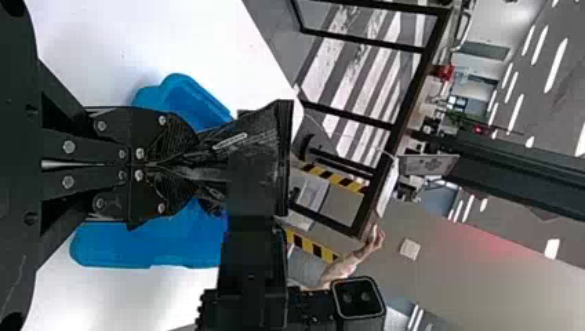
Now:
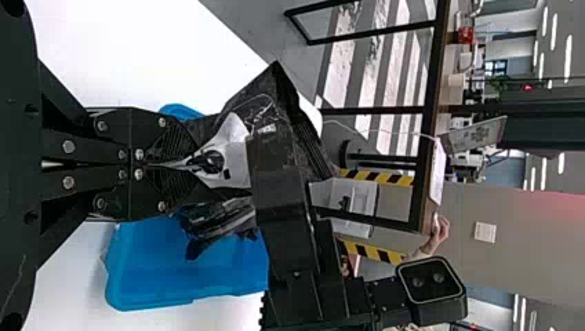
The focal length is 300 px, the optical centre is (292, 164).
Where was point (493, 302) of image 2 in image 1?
[396, 309]
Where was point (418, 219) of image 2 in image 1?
[360, 228]
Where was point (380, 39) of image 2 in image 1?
[367, 47]
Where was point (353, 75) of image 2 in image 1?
[334, 74]
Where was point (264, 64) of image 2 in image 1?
[267, 50]
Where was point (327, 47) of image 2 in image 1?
[318, 40]
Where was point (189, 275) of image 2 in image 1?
[148, 240]
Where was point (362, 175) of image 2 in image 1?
[317, 171]
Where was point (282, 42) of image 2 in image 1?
[278, 21]
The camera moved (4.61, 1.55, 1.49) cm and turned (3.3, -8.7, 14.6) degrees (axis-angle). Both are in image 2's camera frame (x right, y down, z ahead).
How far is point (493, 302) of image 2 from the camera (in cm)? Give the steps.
In image 1: (396, 309)
Lens distortion: small
Without the rotation = (396, 309) rotated by (-3.3, 8.7, -14.6) degrees = (494, 303)
Disparity in x = 494 - 493 = 1 px, too small to triangulate
Depth ≈ 584.7 cm
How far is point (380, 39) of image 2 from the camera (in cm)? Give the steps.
In image 1: (367, 47)
Lens distortion: small
Without the rotation = (367, 47) rotated by (-3.3, 8.7, -14.6) degrees = (384, 41)
Disparity in x = 384 - 380 = 4 px, too small to triangulate
Depth ≈ 341.0 cm
